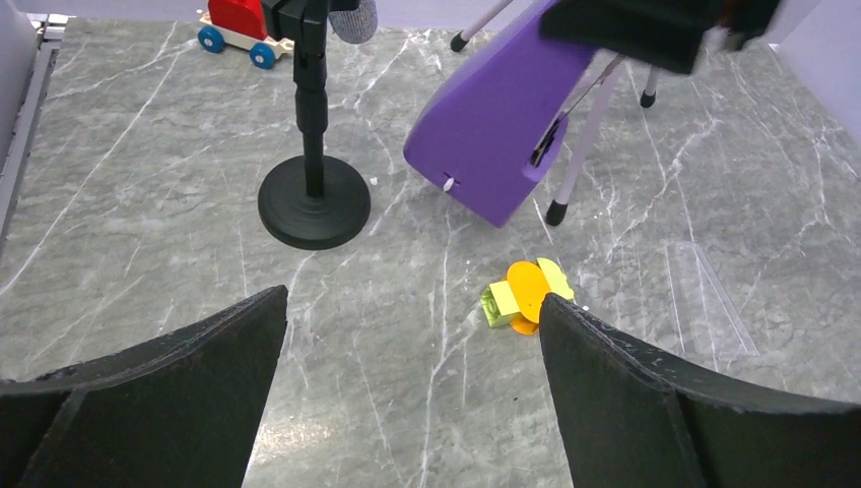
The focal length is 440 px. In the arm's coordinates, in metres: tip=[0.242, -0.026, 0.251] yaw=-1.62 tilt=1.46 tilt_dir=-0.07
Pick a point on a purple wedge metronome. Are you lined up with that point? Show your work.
Purple wedge metronome: at (482, 141)
Spot straight below the gripper: (367, 428)
Offset right in the picture ≈ 0.061 m
Offset up in the picture ≈ 0.179 m
Picture right, in the arm's axes = (cos(yaw), sin(yaw)) = (cos(-1.62), sin(-1.62)) = (-0.049, -0.999)
Picture up, in the arm's axes = (-sin(yaw), cos(yaw)) = (0.999, -0.049)
Move = offset right · picture right + offset up · picture up = 0.061 · (-0.049, -0.999) + 0.179 · (0.999, -0.049) = (0.176, -0.070) m
Target = tip + move = (0.242, -0.026) + (0.176, -0.070) = (0.418, -0.096) m
Length of the move = √(0.176² + (-0.070)²) = 0.189 m
Lined up (within 0.02 m)? 0.189 ≥ 0.02, so no
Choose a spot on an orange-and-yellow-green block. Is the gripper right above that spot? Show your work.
Orange-and-yellow-green block: at (512, 297)
Spot straight below the gripper: (367, 428)
Offset right in the picture ≈ 0.120 m
Offset up in the picture ≈ 0.113 m
Picture right, in the arm's axes = (cos(yaw), sin(yaw)) = (cos(-1.62), sin(-1.62)) = (-0.049, -0.999)
Picture up, in the arm's axes = (-sin(yaw), cos(yaw)) = (0.999, -0.049)
Move = offset right · picture right + offset up · picture up = 0.120 · (-0.049, -0.999) + 0.113 · (0.999, -0.049) = (0.107, -0.125) m
Target = tip + move = (0.242, -0.026) + (0.107, -0.125) = (0.349, -0.151) m
Length of the move = √(0.107² + (-0.125)²) = 0.165 m
Lined up (within 0.02 m)? 0.165 ≥ 0.02, so no
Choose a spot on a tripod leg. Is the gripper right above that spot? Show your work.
Tripod leg: at (557, 208)
Spot straight below the gripper: (367, 428)
Offset right in the picture ≈ 0.184 m
Offset up in the picture ≈ 0.227 m
Picture right, in the arm's axes = (cos(yaw), sin(yaw)) = (cos(-1.62), sin(-1.62)) = (-0.049, -0.999)
Picture up, in the arm's axes = (-sin(yaw), cos(yaw)) = (0.999, -0.049)
Move = offset right · picture right + offset up · picture up = 0.184 · (-0.049, -0.999) + 0.227 · (0.999, -0.049) = (0.218, -0.195) m
Target = tip + move = (0.242, -0.026) + (0.218, -0.195) = (0.460, -0.221) m
Length of the move = √(0.218² + (-0.195)²) = 0.292 m
Lined up (within 0.02 m)? 0.292 ≥ 0.02, so no
